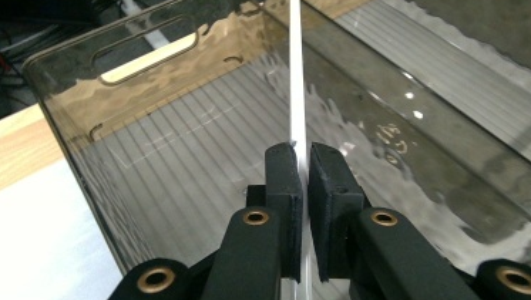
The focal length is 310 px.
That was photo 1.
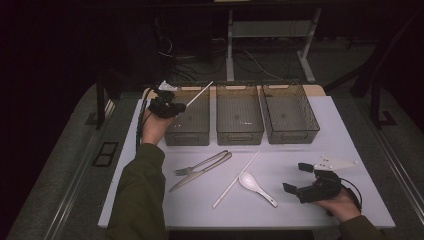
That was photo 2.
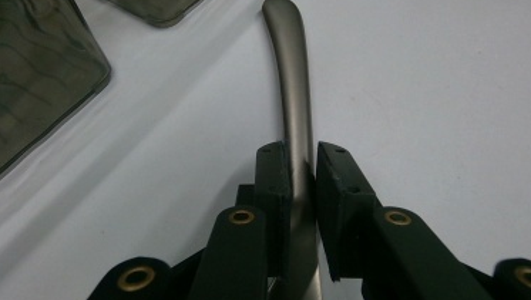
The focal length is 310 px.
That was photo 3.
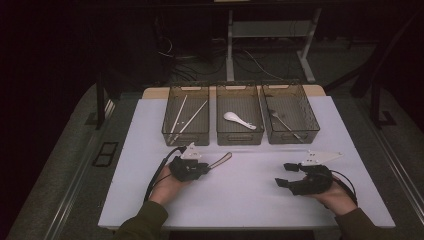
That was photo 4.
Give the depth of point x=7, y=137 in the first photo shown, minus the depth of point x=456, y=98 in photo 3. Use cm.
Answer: 14 cm
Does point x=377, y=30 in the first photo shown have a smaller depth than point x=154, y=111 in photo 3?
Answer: No
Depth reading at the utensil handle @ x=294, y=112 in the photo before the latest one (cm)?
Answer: 12 cm
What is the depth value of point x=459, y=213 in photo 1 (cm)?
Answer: 21 cm
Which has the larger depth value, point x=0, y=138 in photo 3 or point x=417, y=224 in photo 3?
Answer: Point x=0, y=138 in photo 3
